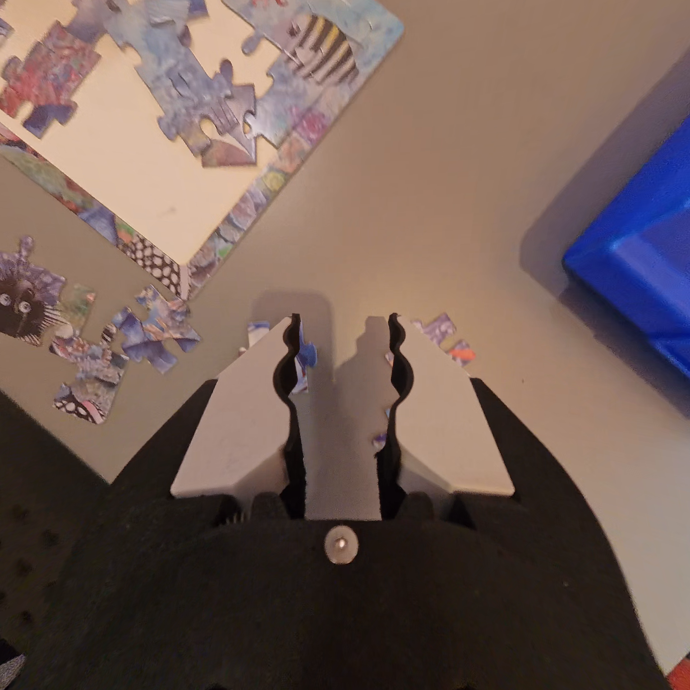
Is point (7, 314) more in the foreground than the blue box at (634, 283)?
No

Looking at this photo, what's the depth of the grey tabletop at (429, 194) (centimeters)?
17.9 centimeters

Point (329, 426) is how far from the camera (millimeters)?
183 millimeters

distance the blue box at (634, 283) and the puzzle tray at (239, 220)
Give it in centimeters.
21.1 centimeters

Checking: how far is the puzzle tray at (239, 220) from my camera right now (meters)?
0.179 meters

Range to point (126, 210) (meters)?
0.179 meters

